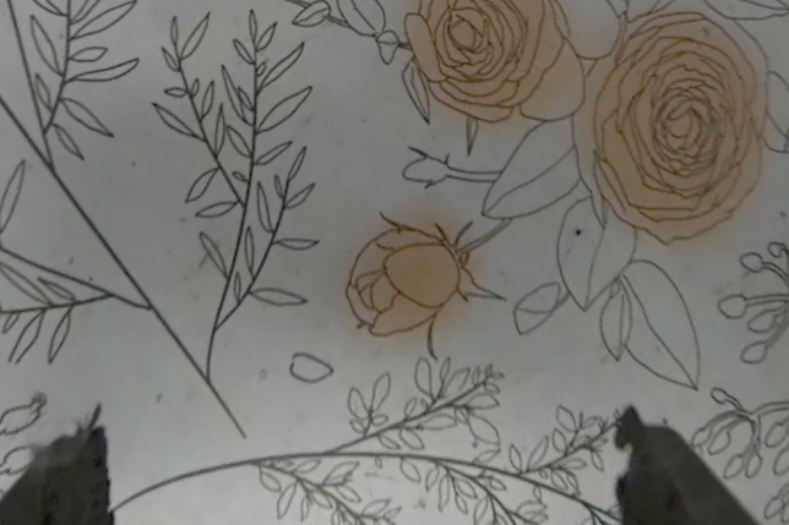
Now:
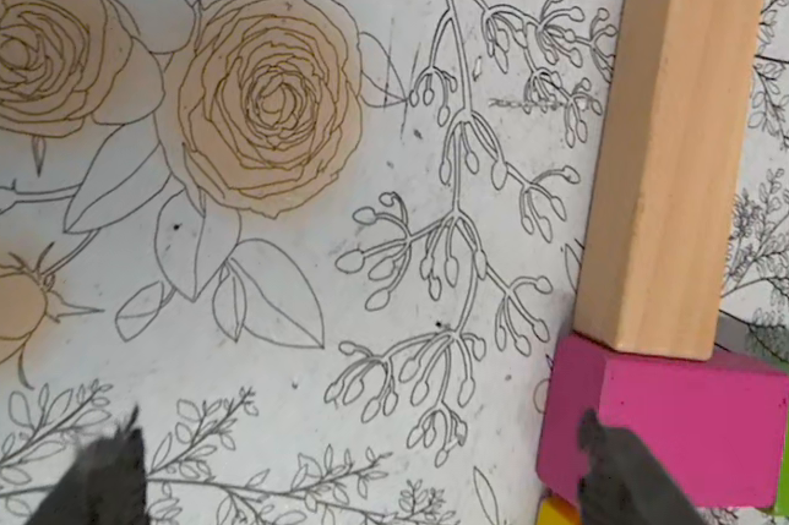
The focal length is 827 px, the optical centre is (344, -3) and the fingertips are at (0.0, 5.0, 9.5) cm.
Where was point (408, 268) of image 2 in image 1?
[788, 327]
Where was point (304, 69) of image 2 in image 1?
[712, 98]
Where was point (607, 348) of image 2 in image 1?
out of view
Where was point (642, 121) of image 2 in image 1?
out of view
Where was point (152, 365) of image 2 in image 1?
[540, 364]
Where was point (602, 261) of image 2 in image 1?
out of view
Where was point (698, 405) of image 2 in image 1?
out of view
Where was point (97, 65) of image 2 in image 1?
[530, 59]
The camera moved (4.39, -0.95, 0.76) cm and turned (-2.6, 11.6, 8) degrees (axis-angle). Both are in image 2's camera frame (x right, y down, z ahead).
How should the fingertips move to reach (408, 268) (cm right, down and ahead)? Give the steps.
Match in image 1: (788, 327)
Lens distortion: small
With the camera's turn undone = (788, 327) rotated by (2.6, -11.6, -8) degrees = (621, 211)
Parallax in x = 621 - 408 = 213 px
Pixels from centre = 621 - 344 = 277 px
Depth = (focal length × move right - pixels from centre × move ahead) / parallax = (827 × 4.39 - 277 × 0.76) / 213 = (3630.53 - 210.52) / 213 = 3420.01 / 213 = 16.1 cm
Right of the camera ≈ 1.2 cm
Down from the camera ≈ 4.9 cm
Offset = (right, down, depth) - fingertips = (1.2, 4.9, 16.1) - (0.0, 5.0, 9.5) = (1.2, -0.1, 6.6) cm
Between the fingers? no
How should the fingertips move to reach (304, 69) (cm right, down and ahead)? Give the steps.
Match in image 1: (712, 98)
Lens distortion: small
With the camera's turn undone = (712, 98) rotated by (2.6, -11.6, -8) degrees = (532, 17)
Parallax in x = 532 - 304 = 228 px
Pixels from centre = 532 - 344 = 188 px
Depth = (focal length × move right - pixels from centre × move ahead) / parallax = (827 × 4.39 - 188 × 0.76) / 228 = (3630.53 - 142.88) / 228 = 3487.65 / 228 = 15.3 cm
Right of the camera = (x - centre x) × depth / focal length = (304 - 344) × 15.3 / 827 = -0.7 cm
Down from the camera = (y - centre y) × depth / focal length = (69 - (-3)) × 15.3 / 827 = 1.3 cm
Offset = (right, down, depth) - fingertips = (-0.7, 1.3, 15.3) - (0.0, 5.0, 9.5) = (-0.7, -3.7, 5.8) cm
Between the fingers? no
